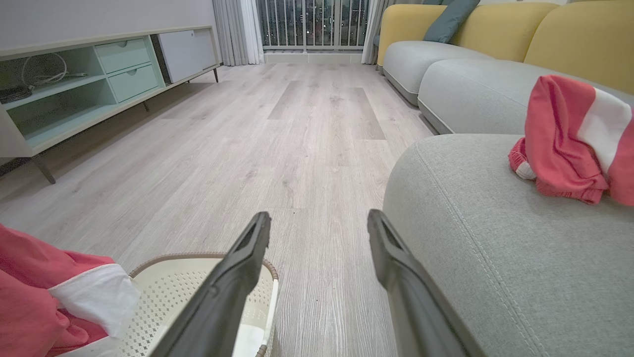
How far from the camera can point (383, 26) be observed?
2.86 meters

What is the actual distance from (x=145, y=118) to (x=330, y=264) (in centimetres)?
183.9

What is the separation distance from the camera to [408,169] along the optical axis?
1.647 ft

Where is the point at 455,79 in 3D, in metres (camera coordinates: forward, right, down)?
(1.205, 0.688, -0.492)

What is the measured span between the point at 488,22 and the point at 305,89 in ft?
5.26

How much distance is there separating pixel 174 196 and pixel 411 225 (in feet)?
2.99

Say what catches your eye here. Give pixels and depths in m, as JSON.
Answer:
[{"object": "pale grey wood-plank floor", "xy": [317, 124], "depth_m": 1.623}]

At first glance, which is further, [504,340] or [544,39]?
[544,39]

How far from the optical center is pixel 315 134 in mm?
1475

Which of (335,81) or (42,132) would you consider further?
(335,81)

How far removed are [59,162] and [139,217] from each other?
2.780 ft

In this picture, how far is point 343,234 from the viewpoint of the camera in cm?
78.9

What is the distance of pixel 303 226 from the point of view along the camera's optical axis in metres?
0.82

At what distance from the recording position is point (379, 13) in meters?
3.53

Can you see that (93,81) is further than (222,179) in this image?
Yes

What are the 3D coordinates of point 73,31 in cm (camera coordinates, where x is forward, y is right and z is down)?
(140.4, -146.7, -88.9)

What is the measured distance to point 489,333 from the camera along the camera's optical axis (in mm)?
235

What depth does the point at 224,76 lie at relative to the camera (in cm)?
306.7
